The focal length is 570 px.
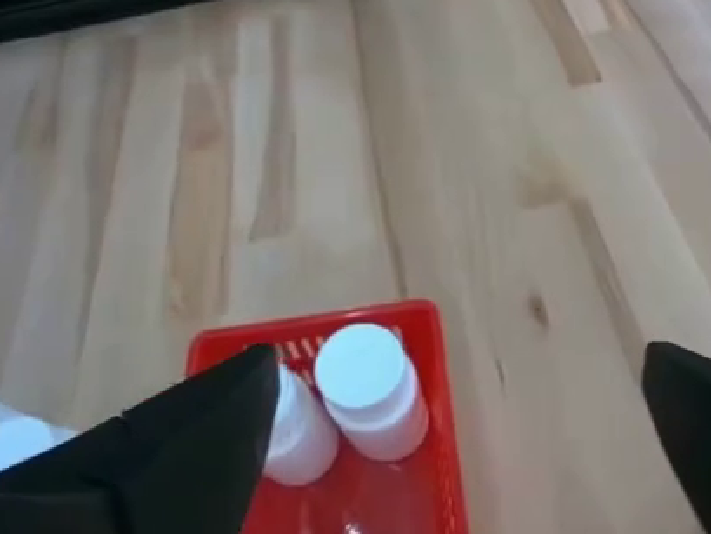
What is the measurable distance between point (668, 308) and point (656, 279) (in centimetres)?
1.8

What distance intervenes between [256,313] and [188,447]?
0.26 meters

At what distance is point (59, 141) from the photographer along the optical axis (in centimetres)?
45.9

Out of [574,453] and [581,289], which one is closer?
[574,453]

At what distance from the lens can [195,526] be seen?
0.249 ft

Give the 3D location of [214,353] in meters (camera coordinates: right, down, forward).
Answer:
(-0.062, 0.039, 0.264)

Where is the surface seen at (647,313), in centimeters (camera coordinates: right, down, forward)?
(15.3, 2.5, 28.1)

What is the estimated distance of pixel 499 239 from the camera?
32.6 centimetres

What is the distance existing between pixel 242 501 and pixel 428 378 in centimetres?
16.7

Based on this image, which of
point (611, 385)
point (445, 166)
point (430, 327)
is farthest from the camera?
point (445, 166)

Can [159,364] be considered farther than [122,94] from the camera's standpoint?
No

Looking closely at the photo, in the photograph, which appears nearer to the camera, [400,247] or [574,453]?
[574,453]

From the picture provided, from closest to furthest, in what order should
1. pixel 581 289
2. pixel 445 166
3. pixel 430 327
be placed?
pixel 430 327
pixel 581 289
pixel 445 166

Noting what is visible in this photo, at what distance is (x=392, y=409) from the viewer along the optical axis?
0.22m

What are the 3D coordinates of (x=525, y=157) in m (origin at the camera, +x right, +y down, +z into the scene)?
(0.110, -0.071, 0.356)

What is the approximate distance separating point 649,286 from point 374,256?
156 mm

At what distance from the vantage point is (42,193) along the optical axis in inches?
16.90

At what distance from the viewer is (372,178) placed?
37.3 cm

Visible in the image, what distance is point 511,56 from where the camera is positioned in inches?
16.16

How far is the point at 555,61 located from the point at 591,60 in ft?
0.09

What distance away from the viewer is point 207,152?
41.8 centimetres

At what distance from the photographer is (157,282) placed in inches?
14.28

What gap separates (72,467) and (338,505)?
22.0 centimetres
